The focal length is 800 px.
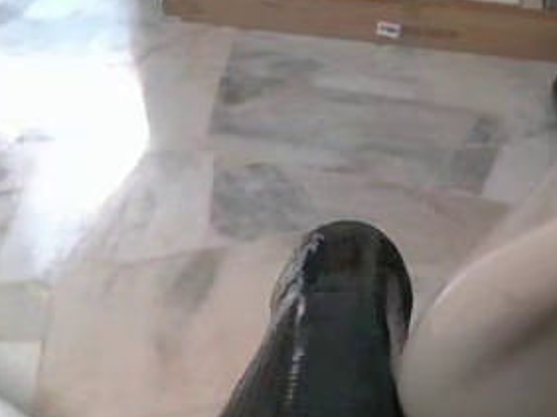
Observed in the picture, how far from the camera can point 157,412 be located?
980 millimetres

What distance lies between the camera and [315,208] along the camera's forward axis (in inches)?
50.84

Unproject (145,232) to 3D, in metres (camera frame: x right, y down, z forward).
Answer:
(-0.198, 0.038, 1.262)

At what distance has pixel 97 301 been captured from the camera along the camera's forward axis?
1.141 meters

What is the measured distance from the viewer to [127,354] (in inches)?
41.71

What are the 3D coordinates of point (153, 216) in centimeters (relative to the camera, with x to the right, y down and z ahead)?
(-19.1, 1.4, 129.4)

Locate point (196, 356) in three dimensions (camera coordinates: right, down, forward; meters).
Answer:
(-0.104, 0.192, 1.050)

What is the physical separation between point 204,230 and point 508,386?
1.208m

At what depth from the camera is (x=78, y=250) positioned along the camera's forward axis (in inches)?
48.60

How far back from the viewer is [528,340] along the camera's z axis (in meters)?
0.054

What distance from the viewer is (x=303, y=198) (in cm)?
131.2

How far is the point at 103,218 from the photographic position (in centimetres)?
129.4

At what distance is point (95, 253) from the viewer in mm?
1224

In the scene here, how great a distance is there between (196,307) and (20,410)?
25.4cm
